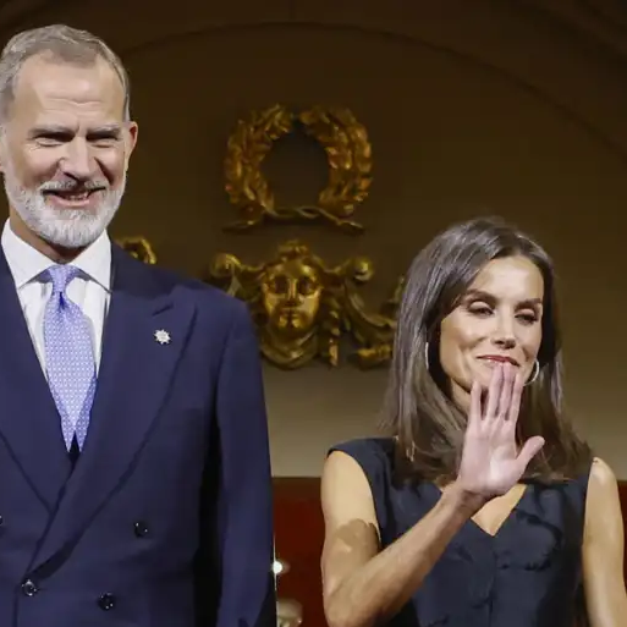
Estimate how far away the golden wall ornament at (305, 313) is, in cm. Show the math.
Edges: (225, 290), (401, 285)
Real size: about 27.1 cm
Size in pixels = sqrt((401 - 225)^2 + (290 - 285)^2) = 176 px
Focal length: about 7560 px
Distance = focal length * real size / size in pixels = 7560 * 27.1 / 176 = 1164.1 cm
